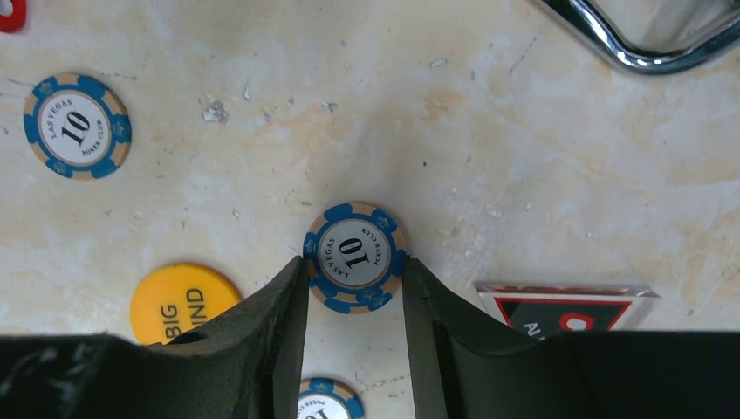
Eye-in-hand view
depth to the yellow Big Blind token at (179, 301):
15.4 centimetres.
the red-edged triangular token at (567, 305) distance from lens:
15.1 centimetres.
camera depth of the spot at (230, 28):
13.6 centimetres.
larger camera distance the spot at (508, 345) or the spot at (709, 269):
The spot at (709, 269).
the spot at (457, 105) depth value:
13.9 centimetres.
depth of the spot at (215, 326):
8.1 centimetres.
